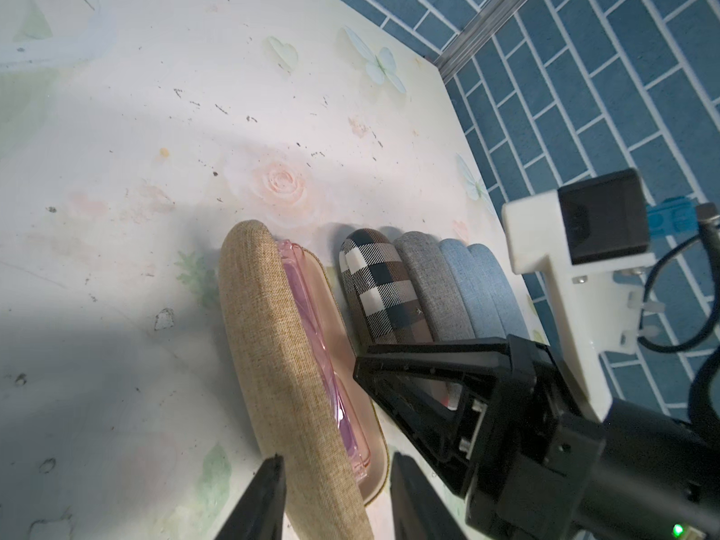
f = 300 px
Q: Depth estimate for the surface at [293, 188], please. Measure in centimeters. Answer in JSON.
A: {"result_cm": 25.9}
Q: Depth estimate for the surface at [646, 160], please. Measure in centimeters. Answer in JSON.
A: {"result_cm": 47.9}
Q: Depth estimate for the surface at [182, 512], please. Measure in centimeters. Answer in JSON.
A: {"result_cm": 13.4}
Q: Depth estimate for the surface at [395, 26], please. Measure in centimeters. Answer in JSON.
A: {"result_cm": 55.2}
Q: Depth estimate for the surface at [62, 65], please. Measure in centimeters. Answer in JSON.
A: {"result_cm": 17.1}
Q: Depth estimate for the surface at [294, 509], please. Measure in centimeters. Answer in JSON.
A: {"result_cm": 11.6}
